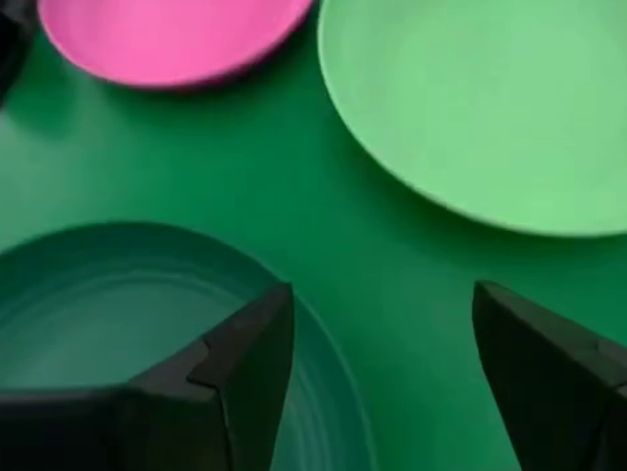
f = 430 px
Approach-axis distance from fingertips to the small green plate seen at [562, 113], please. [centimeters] 15.7
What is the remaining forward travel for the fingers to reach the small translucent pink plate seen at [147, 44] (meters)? 0.239
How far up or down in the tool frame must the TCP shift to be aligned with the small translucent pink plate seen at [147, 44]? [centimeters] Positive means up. 7.9
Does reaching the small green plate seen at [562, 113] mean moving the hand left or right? right
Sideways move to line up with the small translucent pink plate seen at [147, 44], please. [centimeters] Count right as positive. -14.9
